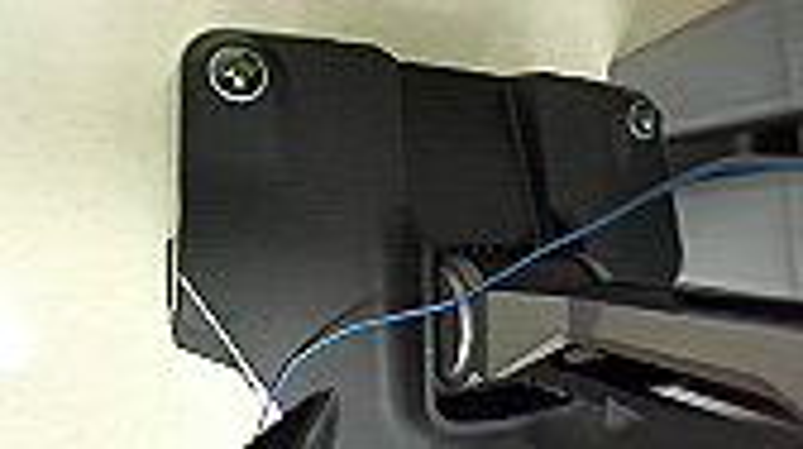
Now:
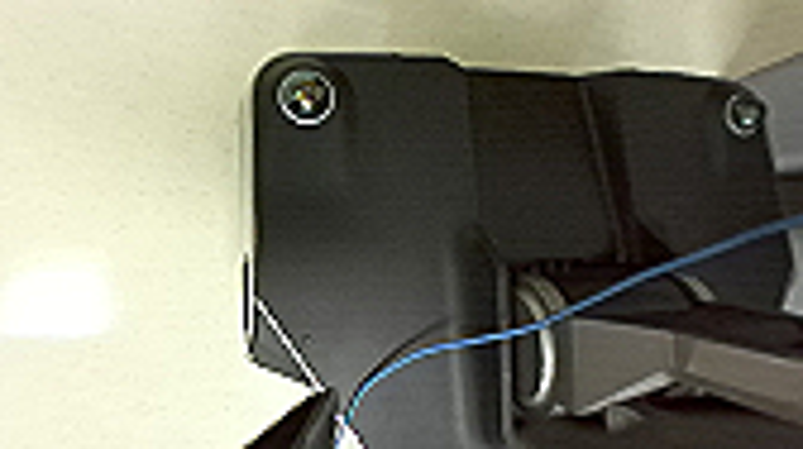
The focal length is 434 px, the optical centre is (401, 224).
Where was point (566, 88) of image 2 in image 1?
[492, 86]
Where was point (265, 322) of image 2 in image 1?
[188, 298]
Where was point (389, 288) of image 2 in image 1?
[318, 267]
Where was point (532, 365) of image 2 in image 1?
[452, 337]
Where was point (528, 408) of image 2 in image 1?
[448, 380]
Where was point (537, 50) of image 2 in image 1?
[470, 52]
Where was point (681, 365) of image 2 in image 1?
[576, 327]
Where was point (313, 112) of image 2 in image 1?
[245, 88]
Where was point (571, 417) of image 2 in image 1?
[487, 388]
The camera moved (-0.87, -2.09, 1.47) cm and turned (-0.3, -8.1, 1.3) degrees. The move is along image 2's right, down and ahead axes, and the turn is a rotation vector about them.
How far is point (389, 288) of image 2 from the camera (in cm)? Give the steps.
Same point in image 1: (318, 267)
Lens distortion: small
With the camera's turn undone = (318, 267) rotated by (0.3, 8.1, -1.3) degrees = (381, 265)
Parallax in y = 265 - 288 = -23 px
Pixels from centre = 265 - 224 = 41 px
Depth = (focal length * move down - pixels from centre * move ahead) / parallax = (434 * (-2.09) - 41 * 1.47) / (-23) = (-907.06 - 60.27) / (-23) = -967.33 / (-23) = 42.1 cm
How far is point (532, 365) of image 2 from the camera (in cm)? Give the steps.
Same point in image 1: (452, 337)
Lens distortion: small
With the camera's turn undone = (452, 337) rotated by (0.3, 8.1, -1.3) degrees = (518, 336)
Parallax in y = 336 - 365 = -29 px
Pixels from centre = 336 - 224 = 112 px
Depth = (focal length * move down - pixels from centre * move ahead) / parallax = (434 * (-2.09) - 112 * 1.47) / (-29) = (-907.06 - 164.64) / (-29) = -1071.7 / (-29) = 37.0 cm
